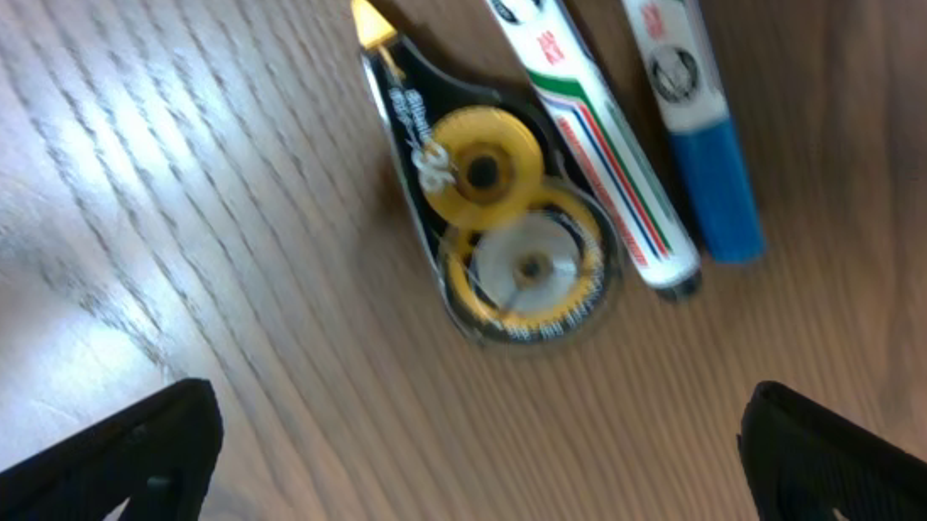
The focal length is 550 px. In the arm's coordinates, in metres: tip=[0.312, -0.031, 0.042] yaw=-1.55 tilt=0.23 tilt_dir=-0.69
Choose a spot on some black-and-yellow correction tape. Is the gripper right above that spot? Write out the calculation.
Black-and-yellow correction tape: pixel (518, 235)
Going straight down, the gripper lands at: (444, 298)
Gap right in the picture ≈ 0.018 m
Gap up in the picture ≈ 0.017 m
Picture right, in the arm's axes = (cos(yaw), sin(yaw)) = (cos(-1.55), sin(-1.55)) = (0.021, -1.000)
Picture up, in the arm's axes = (-sin(yaw), cos(yaw)) = (1.000, 0.021)
Move = gap right × picture right + gap up × picture up = 0.018 × (0.021, -1.000) + 0.017 × (1.000, 0.021) = (0.017, -0.018) m
New position = tip + move = (0.312, -0.031) + (0.017, -0.018) = (0.329, -0.049) m
Length of the move = √(0.017² + (-0.018)²) = 0.025 m
Lined up (within 0.02 m)? 0.025 ≥ 0.02, so no
